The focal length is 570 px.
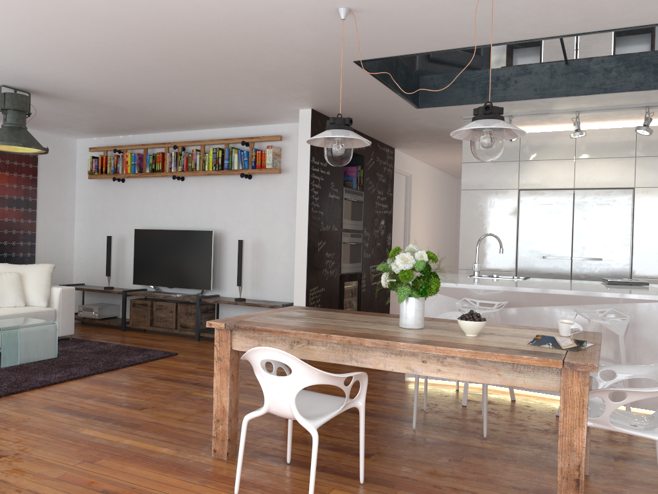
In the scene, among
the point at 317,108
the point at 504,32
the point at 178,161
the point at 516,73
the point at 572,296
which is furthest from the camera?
the point at 178,161

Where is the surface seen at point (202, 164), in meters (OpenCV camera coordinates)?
(-1.50, -0.97, 6.77)

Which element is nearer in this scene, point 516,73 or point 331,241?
point 516,73

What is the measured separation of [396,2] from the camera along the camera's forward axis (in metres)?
3.14

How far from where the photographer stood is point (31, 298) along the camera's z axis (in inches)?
235

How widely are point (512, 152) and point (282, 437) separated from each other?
169 inches

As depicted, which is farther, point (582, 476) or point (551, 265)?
point (551, 265)

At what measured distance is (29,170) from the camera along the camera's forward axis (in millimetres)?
7309

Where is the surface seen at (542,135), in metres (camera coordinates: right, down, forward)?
(2.31, -1.21, 6.17)

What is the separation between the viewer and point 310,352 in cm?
283

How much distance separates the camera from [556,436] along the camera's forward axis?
3584mm

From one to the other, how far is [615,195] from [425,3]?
373 centimetres

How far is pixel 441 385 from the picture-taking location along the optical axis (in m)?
4.80

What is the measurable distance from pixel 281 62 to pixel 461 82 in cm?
193

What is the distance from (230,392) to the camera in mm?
3039

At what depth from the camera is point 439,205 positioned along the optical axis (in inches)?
396

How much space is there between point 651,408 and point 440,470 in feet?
6.56

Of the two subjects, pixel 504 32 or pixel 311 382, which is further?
pixel 504 32

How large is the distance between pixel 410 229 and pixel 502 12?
5.56 metres

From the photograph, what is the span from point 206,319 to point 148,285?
3.74 ft

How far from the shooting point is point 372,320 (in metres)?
3.30

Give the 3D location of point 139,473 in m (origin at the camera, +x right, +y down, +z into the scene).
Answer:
(-0.94, 1.12, 2.83)

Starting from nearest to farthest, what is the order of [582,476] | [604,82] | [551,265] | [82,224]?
[582,476], [604,82], [551,265], [82,224]
